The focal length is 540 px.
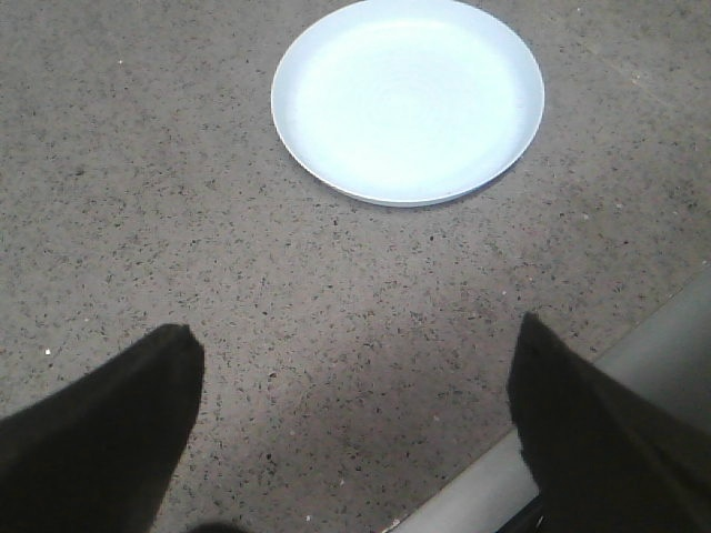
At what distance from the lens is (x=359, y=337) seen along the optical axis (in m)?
0.309

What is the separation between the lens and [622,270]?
0.320 m

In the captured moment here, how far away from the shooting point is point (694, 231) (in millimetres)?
329

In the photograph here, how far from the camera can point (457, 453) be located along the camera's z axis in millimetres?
278

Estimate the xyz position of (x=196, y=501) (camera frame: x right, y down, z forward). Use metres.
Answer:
(-0.080, 0.130, 0.274)

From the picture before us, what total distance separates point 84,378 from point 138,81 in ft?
1.245

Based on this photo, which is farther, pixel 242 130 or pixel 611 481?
pixel 242 130

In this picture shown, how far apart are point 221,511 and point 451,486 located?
114 mm

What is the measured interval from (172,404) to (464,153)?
11.61 inches

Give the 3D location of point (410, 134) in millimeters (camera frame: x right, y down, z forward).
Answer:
(37, -73, 370)

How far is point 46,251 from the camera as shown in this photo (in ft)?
1.142

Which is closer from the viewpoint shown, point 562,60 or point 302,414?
point 302,414

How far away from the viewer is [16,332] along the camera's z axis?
323 mm

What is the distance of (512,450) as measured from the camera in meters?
0.274

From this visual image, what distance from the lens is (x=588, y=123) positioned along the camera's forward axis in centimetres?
37.2

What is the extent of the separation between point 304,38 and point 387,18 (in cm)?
6.6

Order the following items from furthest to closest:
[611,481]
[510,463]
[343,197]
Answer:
[343,197], [510,463], [611,481]

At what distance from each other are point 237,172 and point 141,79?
0.399 feet

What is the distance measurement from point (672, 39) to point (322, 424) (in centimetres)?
36.9

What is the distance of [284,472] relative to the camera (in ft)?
0.912

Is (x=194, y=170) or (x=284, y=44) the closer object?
(x=194, y=170)

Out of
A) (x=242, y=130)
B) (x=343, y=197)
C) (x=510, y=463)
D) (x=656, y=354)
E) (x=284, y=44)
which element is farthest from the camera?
(x=284, y=44)

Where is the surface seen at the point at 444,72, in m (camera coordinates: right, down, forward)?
(0.064, -0.123, 0.396)
